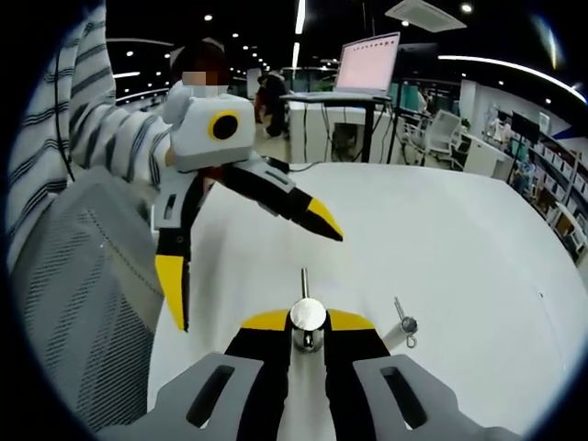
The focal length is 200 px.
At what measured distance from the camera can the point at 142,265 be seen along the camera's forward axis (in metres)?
0.17

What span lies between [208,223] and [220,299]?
0.451 feet

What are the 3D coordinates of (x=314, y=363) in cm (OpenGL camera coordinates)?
(1.0, -11.5, -13.3)

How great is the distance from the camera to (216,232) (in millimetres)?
258

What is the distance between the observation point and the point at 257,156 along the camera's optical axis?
195 mm

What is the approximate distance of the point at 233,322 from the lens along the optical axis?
0.16 meters

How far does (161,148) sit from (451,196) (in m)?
0.54

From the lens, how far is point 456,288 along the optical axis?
0.18 meters

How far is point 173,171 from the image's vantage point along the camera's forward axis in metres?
0.14

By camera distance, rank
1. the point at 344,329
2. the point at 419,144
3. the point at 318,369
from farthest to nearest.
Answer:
the point at 419,144
the point at 318,369
the point at 344,329

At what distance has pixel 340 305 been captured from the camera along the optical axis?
0.18m

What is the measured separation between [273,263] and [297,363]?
11.6 cm

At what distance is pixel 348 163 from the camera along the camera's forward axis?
459 millimetres

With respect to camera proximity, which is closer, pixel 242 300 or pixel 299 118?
pixel 242 300

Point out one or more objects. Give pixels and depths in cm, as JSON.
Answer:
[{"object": "metal pin", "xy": [308, 315], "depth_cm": 9.9}]

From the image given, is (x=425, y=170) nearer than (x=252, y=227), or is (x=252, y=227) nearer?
(x=252, y=227)

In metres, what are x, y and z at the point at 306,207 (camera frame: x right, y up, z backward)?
(0.003, 0.017, -0.183)

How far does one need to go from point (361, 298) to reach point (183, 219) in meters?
0.18
